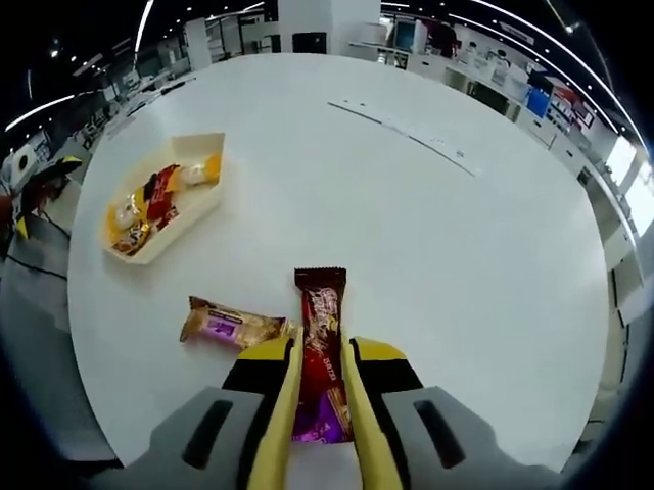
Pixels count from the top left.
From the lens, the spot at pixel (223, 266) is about 169 mm away.
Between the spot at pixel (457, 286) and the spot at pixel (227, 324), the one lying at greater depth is the spot at pixel (457, 286).
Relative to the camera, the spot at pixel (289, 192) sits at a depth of 214 mm.
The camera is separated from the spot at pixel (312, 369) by 116 mm.
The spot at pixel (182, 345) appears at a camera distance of 131 mm.
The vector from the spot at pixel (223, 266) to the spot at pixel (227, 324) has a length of 59 mm.
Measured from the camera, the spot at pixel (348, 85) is 429 mm away.
